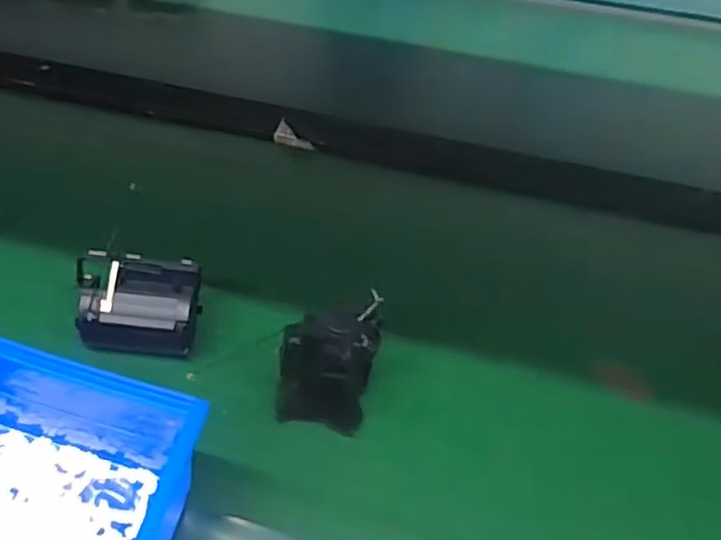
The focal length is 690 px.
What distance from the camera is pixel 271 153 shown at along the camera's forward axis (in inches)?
22.06

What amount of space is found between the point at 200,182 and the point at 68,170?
108 mm

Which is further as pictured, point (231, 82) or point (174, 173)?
point (231, 82)

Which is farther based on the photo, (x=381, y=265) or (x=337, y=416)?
(x=381, y=265)

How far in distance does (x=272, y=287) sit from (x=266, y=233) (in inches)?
1.83

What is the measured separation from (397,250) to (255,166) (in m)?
0.140

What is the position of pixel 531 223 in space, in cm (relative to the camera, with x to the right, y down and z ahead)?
(13.0, -4.0, 57.4)

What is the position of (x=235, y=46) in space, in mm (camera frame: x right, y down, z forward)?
(-142, -250, 735)

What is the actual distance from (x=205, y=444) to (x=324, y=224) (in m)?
0.267

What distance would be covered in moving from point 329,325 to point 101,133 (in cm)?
25.2

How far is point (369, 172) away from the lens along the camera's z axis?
1.908 ft

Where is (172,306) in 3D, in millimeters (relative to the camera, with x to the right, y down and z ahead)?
(-106, 20, 370)

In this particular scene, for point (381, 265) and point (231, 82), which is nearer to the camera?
point (381, 265)

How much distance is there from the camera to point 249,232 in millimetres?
565

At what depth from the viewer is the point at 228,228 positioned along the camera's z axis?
556mm

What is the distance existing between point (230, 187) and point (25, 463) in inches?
11.23

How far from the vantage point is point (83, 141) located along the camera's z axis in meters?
0.466

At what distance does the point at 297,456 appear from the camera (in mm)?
365

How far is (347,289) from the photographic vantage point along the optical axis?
59.3 cm

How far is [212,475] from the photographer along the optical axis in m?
0.345

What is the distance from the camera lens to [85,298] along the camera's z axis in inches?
14.30

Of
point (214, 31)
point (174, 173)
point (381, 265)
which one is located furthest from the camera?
point (214, 31)

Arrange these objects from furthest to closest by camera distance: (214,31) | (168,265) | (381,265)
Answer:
(214,31) → (381,265) → (168,265)
